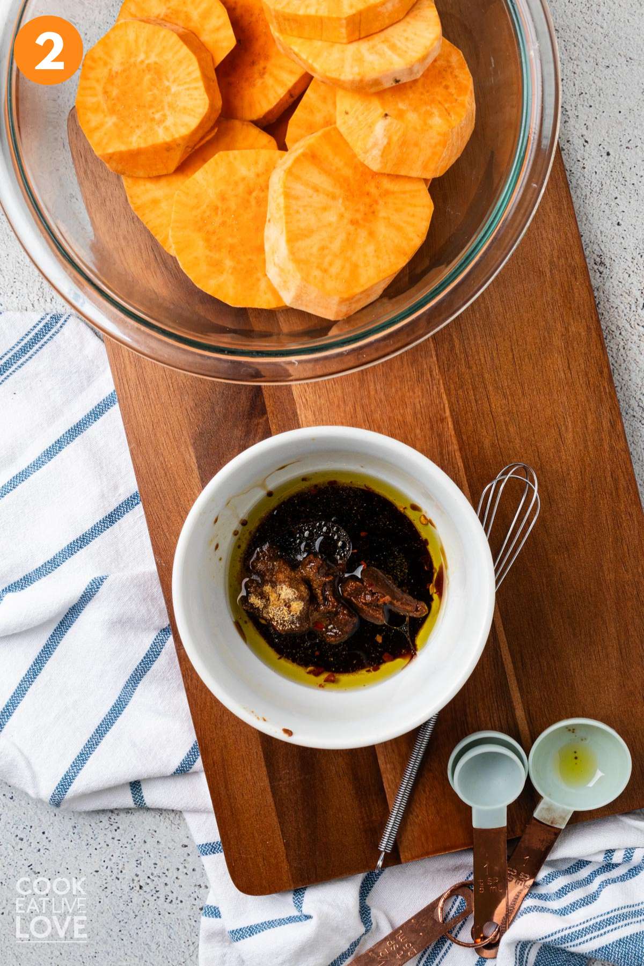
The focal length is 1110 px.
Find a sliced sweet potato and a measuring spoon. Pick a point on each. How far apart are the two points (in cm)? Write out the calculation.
Sliced sweet potato: pixel (338, 227), depth ≈ 39.2 cm
Measuring spoon: pixel (563, 791), depth ≈ 46.6 cm
Gap in the image plane ≈ 24.1 cm
Depth gap = 46.6 − 39.2 = 7.4 cm
Straight-line distance = √(gap in the image plane² + depth gap²) = √(24.1² + 7.4²) = 25.2 cm
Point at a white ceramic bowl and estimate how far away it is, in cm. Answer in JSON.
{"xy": [285, 693], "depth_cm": 43.9}
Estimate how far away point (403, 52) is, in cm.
36.4
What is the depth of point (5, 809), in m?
0.551
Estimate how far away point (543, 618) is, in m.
0.465
